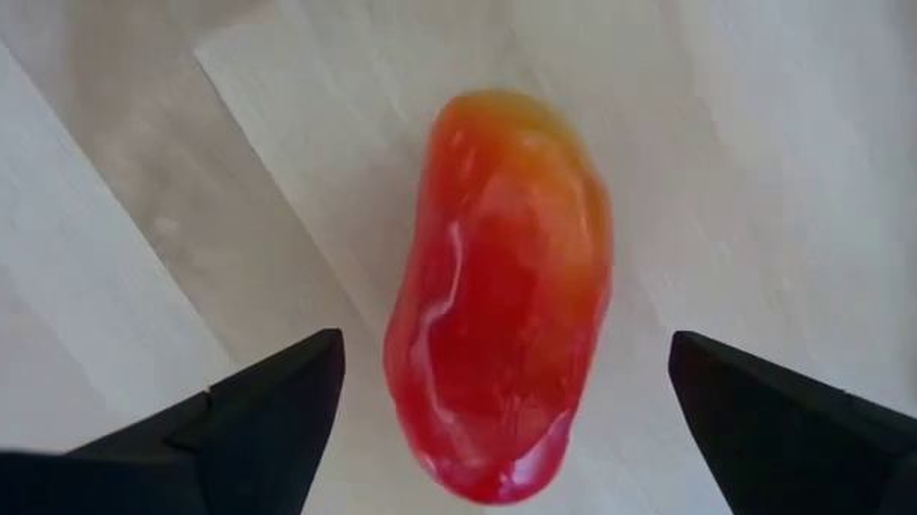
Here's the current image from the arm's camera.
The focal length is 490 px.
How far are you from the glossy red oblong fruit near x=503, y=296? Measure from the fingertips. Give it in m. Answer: 0.018
